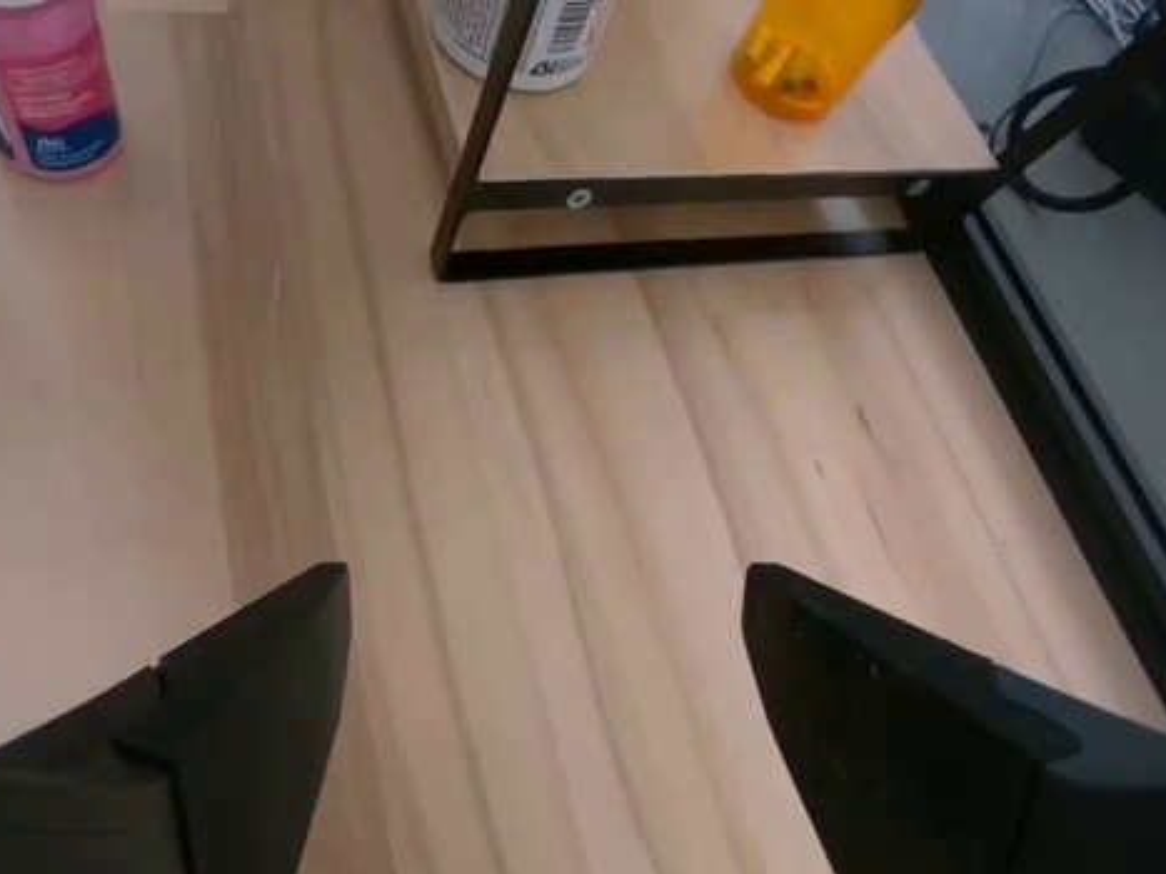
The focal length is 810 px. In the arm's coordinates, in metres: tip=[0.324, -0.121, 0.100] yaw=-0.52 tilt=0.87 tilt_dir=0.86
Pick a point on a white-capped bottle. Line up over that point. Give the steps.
White-capped bottle: pixel (555, 61)
Going straight down, the gripper lands at: (428, 730)
Error right in the picture ~ 0.021 m
Error up in the picture ~ 0.175 m
Picture right, in the arm's axes = (cos(yaw), sin(yaw)) = (cos(-0.52), sin(-0.52)) = (0.868, -0.497)
Picture up, in the arm's axes = (-sin(yaw), cos(yaw)) = (0.497, 0.868)
Move = error right * picture right + error up * picture up = 0.021 * (0.868, -0.497) + 0.175 * (0.497, 0.868) = (0.105, 0.141) m
Goal = tip + move = (0.324, -0.121) + (0.105, 0.141) = (0.429, 0.020) m
Length of the move = sqrt(0.105**2 + 0.141**2) = 0.176 m
Lined up before the move (within 0.02 m)? 0.176 >= 0.02, so no
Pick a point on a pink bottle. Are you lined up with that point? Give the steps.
Pink bottle: pixel (23, 41)
Going straight down, the gripper lands at: (428, 730)
Error right in the picture ~ -0.119 m
Error up in the picture ~ 0.153 m
Picture right, in the arm's axes = (cos(yaw), sin(yaw)) = (cos(-0.52), sin(-0.52)) = (0.868, -0.497)
Picture up, in the arm's axes = (-sin(yaw), cos(yaw)) = (0.497, 0.868)
Move = error right * picture right + error up * picture up = -0.119 * (0.868, -0.497) + 0.153 * (0.497, 0.868) = (-0.027, 0.192) m
Goal = tip + move = (0.324, -0.121) + (-0.027, 0.192) = (0.297, 0.071) m
Length of the move = sqrt((-0.027)**2 + 0.192**2) = 0.194 m
Lined up (within 0.02 m)? 0.194 >= 0.02, so no
